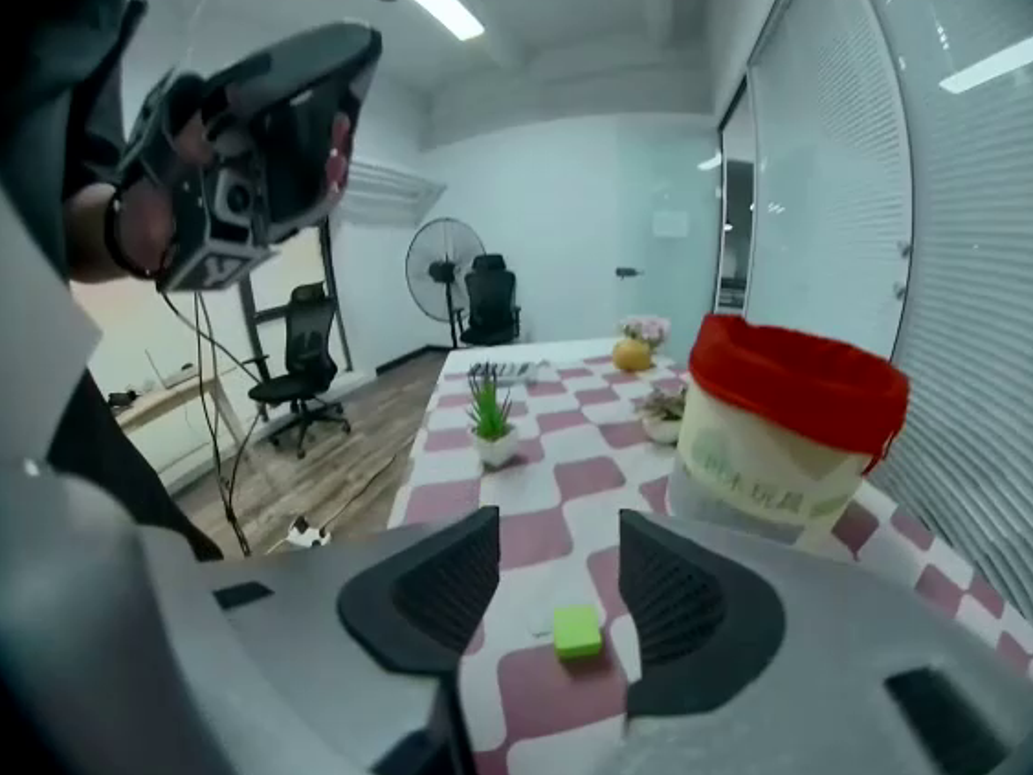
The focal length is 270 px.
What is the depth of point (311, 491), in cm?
120.1
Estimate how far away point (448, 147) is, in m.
2.42
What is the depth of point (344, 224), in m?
2.08
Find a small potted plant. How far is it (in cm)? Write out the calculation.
Location: (661, 412)
Edges: (661, 390), (661, 443)
Span in pixels = 443 - 390 = 53 px
Actual span ≈ 7.5 cm
Distance from the camera = focal length × actual span / span in pixels = 270 × 7.5 / 53 = 38.2 cm
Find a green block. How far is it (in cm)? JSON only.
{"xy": [577, 623], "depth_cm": 14.8}
